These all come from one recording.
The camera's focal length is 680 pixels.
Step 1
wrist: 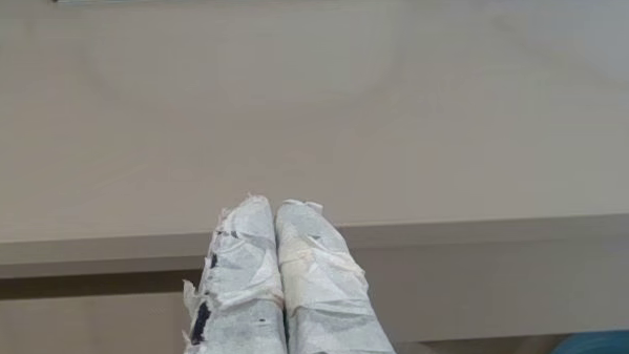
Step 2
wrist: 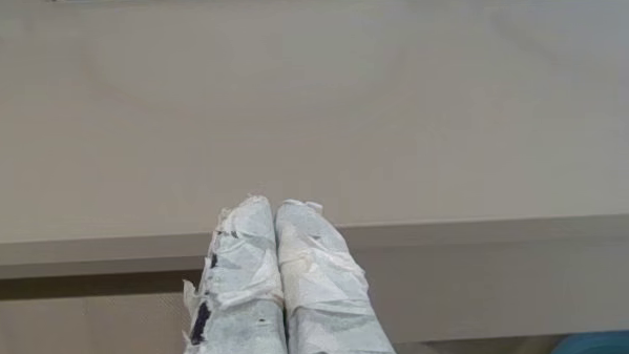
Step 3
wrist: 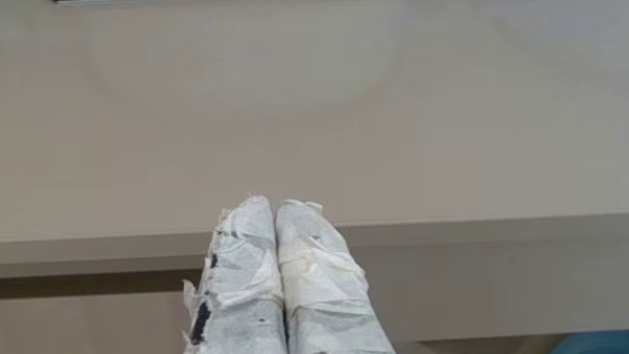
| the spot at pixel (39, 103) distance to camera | 41.3 cm |
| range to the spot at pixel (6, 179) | 34.9 cm |
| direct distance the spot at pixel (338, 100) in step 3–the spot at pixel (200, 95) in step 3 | 8.6 cm |
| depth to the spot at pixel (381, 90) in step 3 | 45.2 cm |
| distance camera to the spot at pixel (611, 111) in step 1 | 44.3 cm |
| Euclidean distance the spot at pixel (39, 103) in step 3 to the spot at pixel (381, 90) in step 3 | 21.4 cm |
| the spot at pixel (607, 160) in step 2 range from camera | 39.8 cm |
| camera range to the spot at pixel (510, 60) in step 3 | 49.2 cm |
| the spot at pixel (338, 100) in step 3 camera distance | 43.9 cm |
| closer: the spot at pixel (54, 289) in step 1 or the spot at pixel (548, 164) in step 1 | The spot at pixel (54, 289) in step 1 |
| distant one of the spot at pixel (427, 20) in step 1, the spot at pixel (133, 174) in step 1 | The spot at pixel (427, 20) in step 1 |
